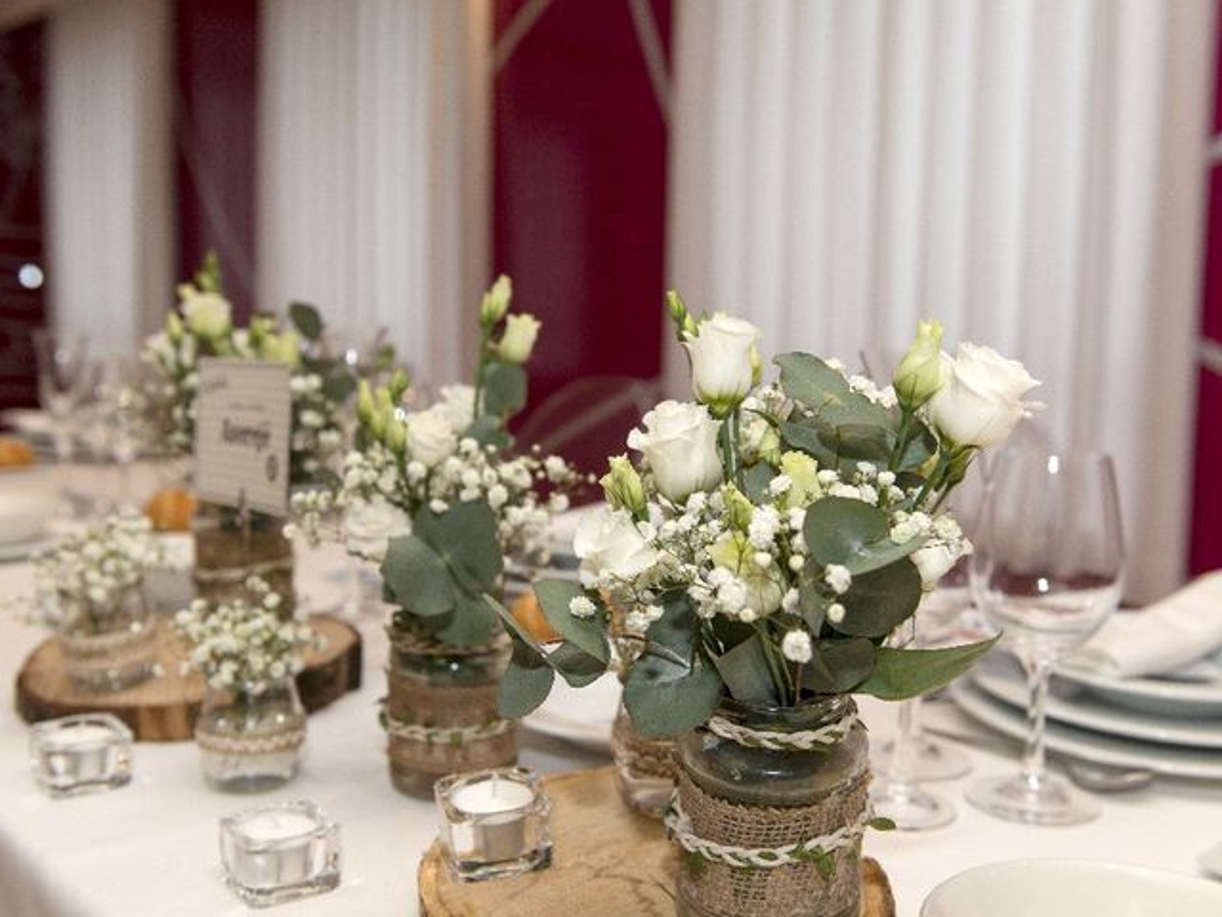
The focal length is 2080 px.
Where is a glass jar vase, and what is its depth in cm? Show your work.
Location: (443, 711)
Opposite edges: (430, 797), (449, 646)
Apparent size = √((449 − 430)² + (797 − 646)²) = 152 px
Actual size ≈ 8.4 cm
Depth = focal length × actual size ÷ apparent size = 2080 × 8.4 ÷ 152 = 114.9 cm
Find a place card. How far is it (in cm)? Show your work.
Location: (243, 434)
Opposite edges: (239, 360), (249, 509)
Apparent size = √((249 − 239)² + (509 − 360)²) = 149 px
Actual size ≈ 9.9 cm
Depth = focal length × actual size ÷ apparent size = 2080 × 9.9 ÷ 149 = 138.2 cm
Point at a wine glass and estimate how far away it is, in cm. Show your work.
Location: (1045, 598)
Opposite edges: (1033, 824), (1056, 457)
Apparent size = √((1056 − 1033)² + (824 − 457)²) = 368 px
Actual size ≈ 20.2 cm
Depth = focal length × actual size ÷ apparent size = 2080 × 20.2 ÷ 368 = 114.2 cm
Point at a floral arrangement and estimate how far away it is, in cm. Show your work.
Location: (776, 532)
Opposite edges: (508, 715), (1016, 363)
Apparent size = √((1016 − 508)² + (715 − 363)²) = 618 px
Actual size ≈ 26.8 cm
Depth = focal length × actual size ÷ apparent size = 2080 × 26.8 ÷ 618 = 90.2 cm
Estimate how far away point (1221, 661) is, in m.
1.262
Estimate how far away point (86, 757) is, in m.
1.166
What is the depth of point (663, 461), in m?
0.909
